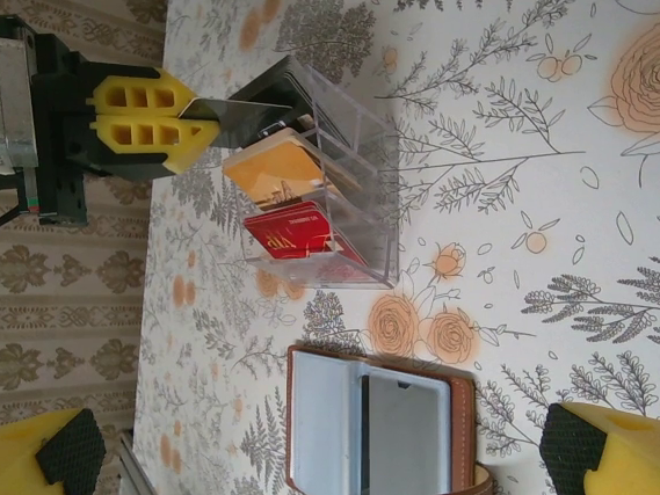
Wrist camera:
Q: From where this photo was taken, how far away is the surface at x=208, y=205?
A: 490 millimeters.
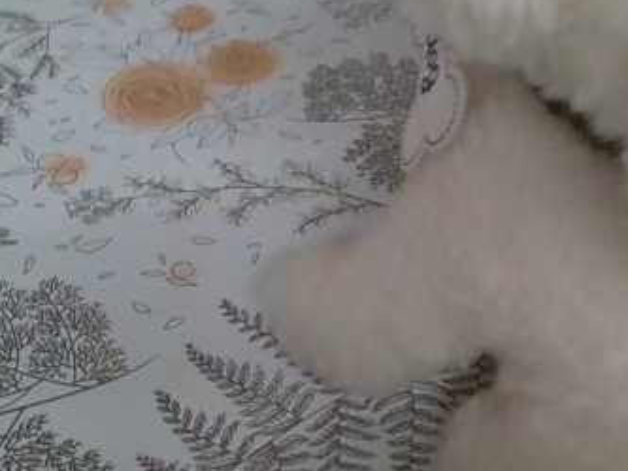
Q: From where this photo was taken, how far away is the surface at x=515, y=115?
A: 145 millimeters.
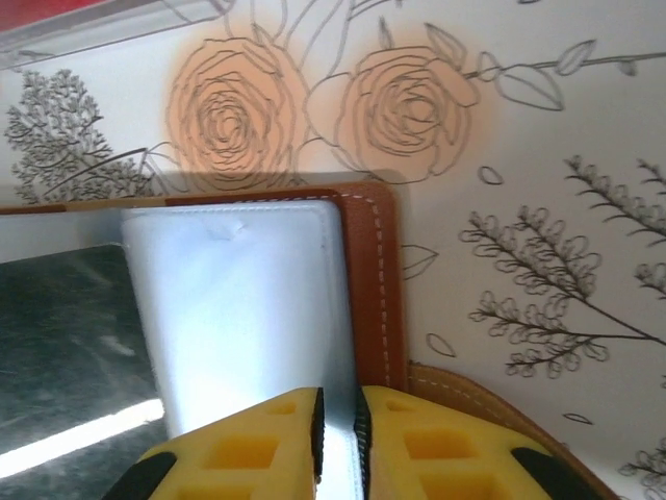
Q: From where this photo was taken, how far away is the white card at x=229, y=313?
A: 97 millimeters.
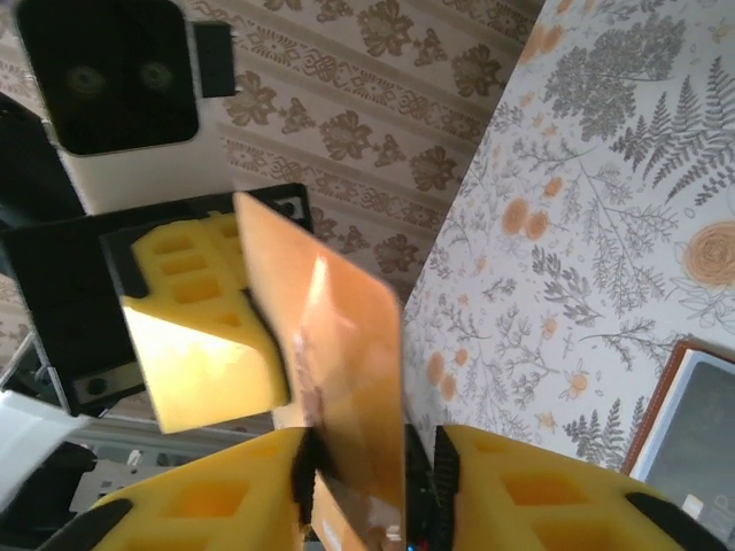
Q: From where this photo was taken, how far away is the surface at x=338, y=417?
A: 73 millimeters.
